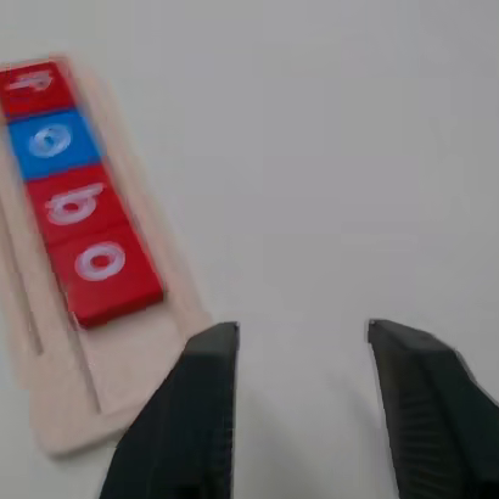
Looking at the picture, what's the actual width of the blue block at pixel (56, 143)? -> The span of the blue block at pixel (56, 143) from edge to edge is 3.0 cm.
